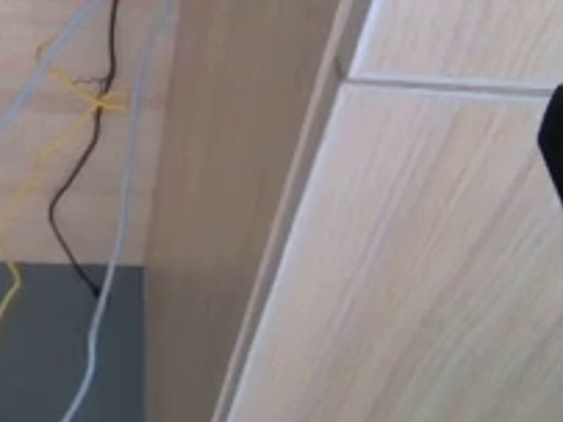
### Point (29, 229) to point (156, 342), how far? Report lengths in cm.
28.2 cm

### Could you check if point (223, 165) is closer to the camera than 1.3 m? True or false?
True

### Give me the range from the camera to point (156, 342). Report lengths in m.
1.008 m

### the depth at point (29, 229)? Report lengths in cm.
117.5 cm

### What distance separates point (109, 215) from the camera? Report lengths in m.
1.169 m

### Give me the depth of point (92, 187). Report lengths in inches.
44.2 in

